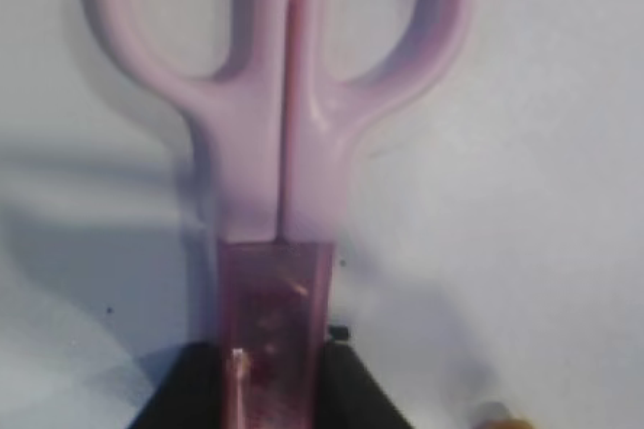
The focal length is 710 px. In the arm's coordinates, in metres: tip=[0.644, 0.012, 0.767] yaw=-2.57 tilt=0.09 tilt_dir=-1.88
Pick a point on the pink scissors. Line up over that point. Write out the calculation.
Pink scissors: pixel (280, 123)
Going straight down, the gripper lands at: (268, 396)
Gap right in the image: about 0.001 m
Gap up in the image: about 0.047 m
Image right, in the arm's axes = (cos(yaw), sin(yaw)) = (cos(-2.57), sin(-2.57)) = (-0.841, -0.541)
Image up, in the arm's axes = (-sin(yaw), cos(yaw)) = (0.541, -0.841)
Move = gap right * image right + gap up * image up = 0.001 * (-0.841, -0.541) + 0.047 * (0.541, -0.841) = (0.025, -0.040) m
New position = tip + move = (0.644, 0.012) + (0.025, -0.040) = (0.669, -0.028) m
Distance to move = sqrt(0.025^2 + (-0.040)^2) = 0.047 m
Already lined up (within 0.02 m)? 0.047 >= 0.02, so no
